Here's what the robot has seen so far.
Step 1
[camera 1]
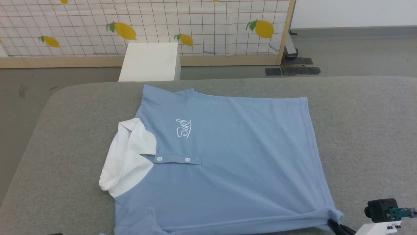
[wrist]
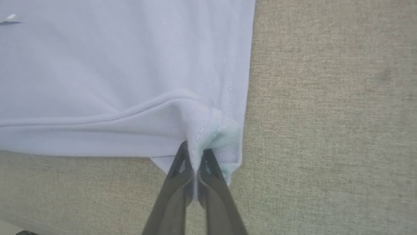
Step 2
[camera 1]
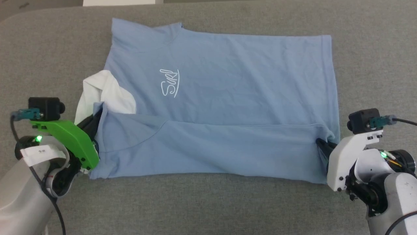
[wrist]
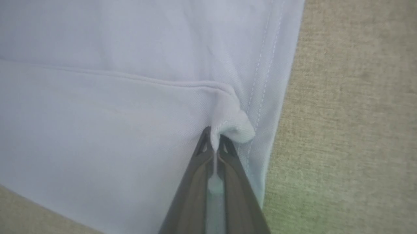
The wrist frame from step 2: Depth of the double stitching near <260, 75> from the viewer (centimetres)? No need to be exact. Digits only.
9

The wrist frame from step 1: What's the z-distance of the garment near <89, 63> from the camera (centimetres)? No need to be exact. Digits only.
18

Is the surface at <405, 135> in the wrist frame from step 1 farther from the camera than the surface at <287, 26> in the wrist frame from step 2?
Yes.

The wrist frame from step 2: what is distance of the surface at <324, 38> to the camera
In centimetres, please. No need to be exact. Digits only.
9

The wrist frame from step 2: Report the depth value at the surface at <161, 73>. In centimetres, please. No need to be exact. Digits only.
10

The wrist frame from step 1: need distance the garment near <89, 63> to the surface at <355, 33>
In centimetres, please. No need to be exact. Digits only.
21

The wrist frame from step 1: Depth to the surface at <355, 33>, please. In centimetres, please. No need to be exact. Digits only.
14

